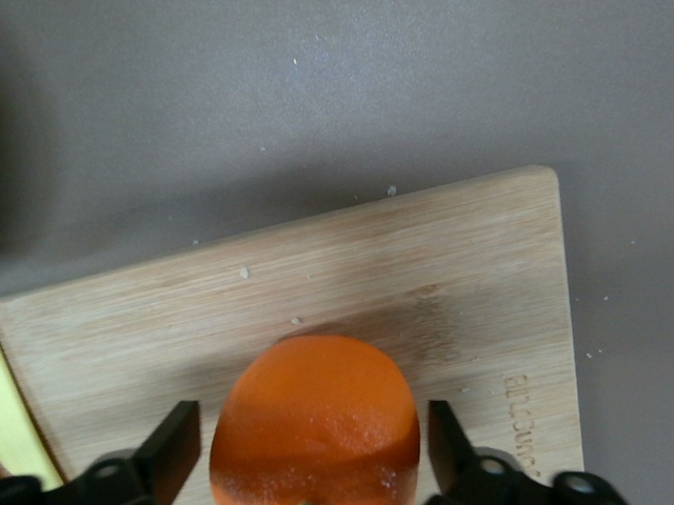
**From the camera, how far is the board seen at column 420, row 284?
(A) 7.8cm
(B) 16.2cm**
(B) 16.2cm

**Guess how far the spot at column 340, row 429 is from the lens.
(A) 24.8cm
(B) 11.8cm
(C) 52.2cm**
(B) 11.8cm

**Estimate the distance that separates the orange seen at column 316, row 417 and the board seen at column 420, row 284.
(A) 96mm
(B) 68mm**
(B) 68mm

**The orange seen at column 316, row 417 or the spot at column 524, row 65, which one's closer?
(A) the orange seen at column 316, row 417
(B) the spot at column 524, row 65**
(A) the orange seen at column 316, row 417

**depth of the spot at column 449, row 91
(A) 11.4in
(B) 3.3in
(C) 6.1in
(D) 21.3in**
(C) 6.1in

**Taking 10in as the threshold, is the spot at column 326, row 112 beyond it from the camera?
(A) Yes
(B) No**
(B) No

